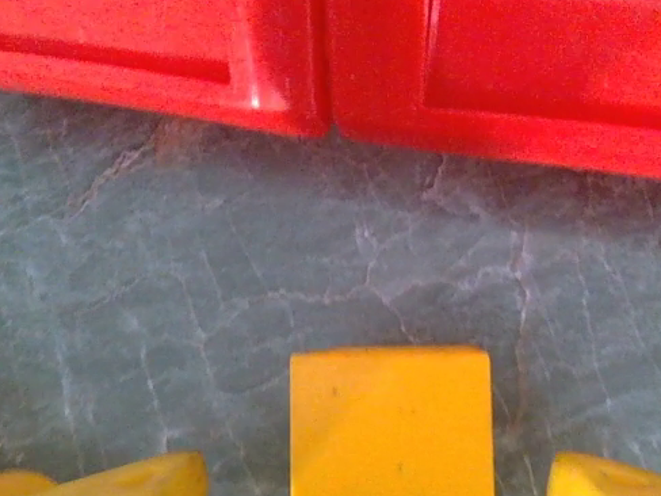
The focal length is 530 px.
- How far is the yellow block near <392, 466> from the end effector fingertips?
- From the end effector fingertips to the yellow block near <392, 466> it is 0.5 inches.
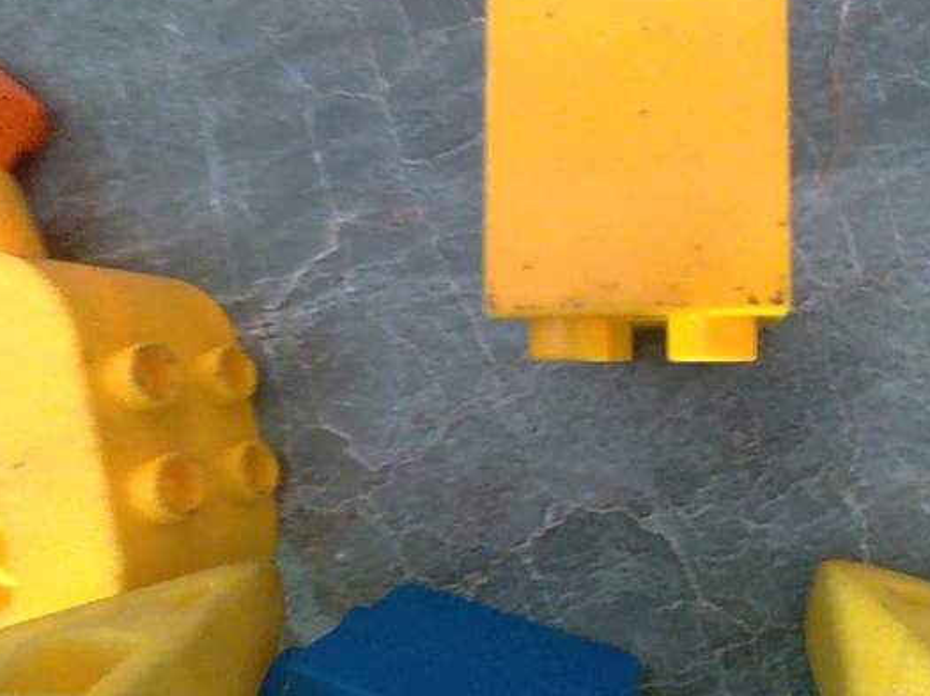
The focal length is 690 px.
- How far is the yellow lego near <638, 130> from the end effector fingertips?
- From the end effector fingertips to the yellow lego near <638, 130> it is 2.4 inches.
